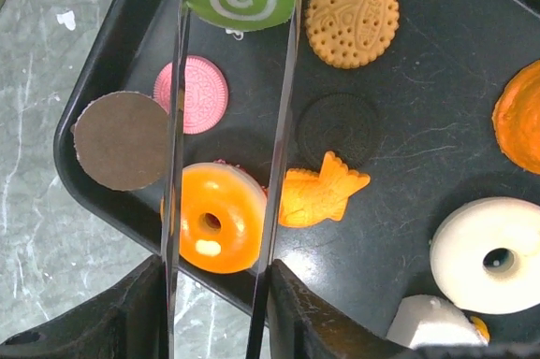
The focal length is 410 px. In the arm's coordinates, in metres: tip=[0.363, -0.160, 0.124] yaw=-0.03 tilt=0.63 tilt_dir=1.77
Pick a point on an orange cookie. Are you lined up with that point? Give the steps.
Orange cookie: pixel (350, 14)
Spot straight below the gripper: (247, 209)
Gap right in the image ≈ 0.049 m
Gap up in the image ≈ 0.102 m
Image right, in the arm's axes = (cos(yaw), sin(yaw)) = (cos(-0.03), sin(-0.03)) = (1.000, -0.030)
Image up, in the arm's axes = (-sin(yaw), cos(yaw)) = (0.030, 1.000)
Move = gap right * image right + gap up * image up = 0.049 * (1.000, -0.030) + 0.102 * (0.030, 1.000) = (0.052, 0.101) m
Goal = tip + move = (0.363, -0.160) + (0.052, 0.101) = (0.415, -0.059) m
Distance to move = sqrt(0.052^2 + 0.101^2) = 0.114 m
Lined up (within 0.02 m)? 0.114 >= 0.02, so no
